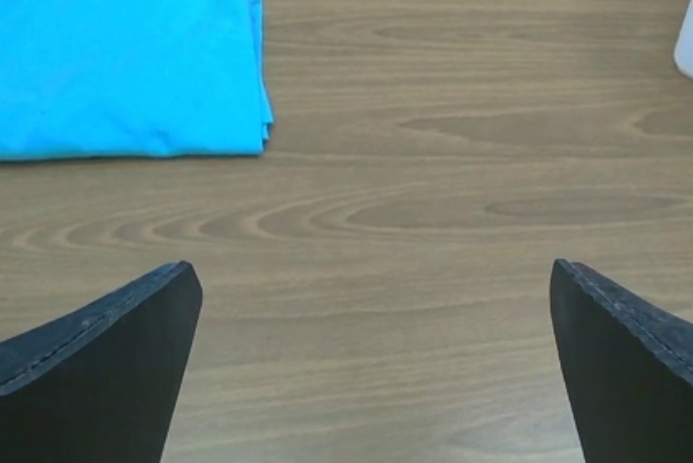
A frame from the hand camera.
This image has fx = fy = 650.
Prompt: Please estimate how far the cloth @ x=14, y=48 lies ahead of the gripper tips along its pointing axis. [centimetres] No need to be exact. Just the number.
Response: 26

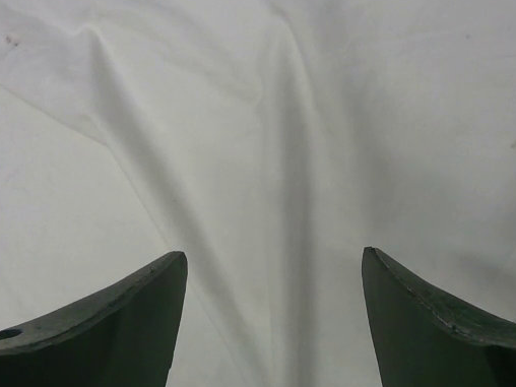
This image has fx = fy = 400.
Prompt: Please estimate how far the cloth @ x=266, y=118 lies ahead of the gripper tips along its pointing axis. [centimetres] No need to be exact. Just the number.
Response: 12

